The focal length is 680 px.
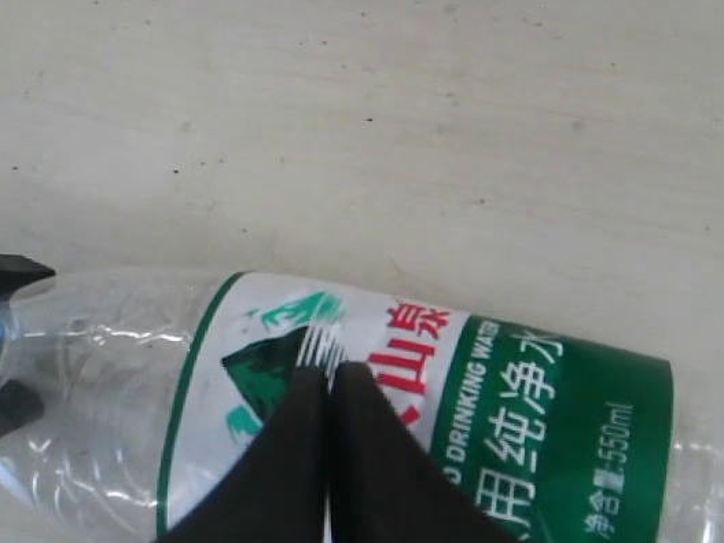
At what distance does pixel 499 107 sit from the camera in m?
0.181

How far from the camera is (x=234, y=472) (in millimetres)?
82

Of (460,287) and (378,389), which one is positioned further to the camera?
(460,287)

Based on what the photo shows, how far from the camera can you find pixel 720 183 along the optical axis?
0.539 feet

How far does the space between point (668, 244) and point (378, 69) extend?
89 mm

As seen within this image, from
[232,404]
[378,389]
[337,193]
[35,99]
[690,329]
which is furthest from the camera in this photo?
[35,99]

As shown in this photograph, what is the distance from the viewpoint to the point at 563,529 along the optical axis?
11.0cm

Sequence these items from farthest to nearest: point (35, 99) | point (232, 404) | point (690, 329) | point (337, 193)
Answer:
point (35, 99), point (337, 193), point (690, 329), point (232, 404)

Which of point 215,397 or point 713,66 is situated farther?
point 713,66

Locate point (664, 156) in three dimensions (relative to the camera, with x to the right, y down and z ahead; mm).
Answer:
(74, -28, 168)

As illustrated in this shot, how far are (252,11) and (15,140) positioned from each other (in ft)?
0.303

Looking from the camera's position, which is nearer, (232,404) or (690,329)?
(232,404)

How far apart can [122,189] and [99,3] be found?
6.7cm

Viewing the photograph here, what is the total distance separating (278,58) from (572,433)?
0.138 meters

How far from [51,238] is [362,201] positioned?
10.3 cm

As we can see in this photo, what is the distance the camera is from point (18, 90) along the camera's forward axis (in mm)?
226

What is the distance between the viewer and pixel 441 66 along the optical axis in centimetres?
18.6

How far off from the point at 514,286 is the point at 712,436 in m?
0.054

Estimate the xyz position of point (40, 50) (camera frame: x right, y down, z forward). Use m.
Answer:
(-0.110, -0.076, 0.226)

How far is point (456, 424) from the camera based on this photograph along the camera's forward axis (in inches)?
4.62

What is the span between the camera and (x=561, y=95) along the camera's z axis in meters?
0.177

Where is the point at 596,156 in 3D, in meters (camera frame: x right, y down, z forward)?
(0.059, -0.029, 0.172)

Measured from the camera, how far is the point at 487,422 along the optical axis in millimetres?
117
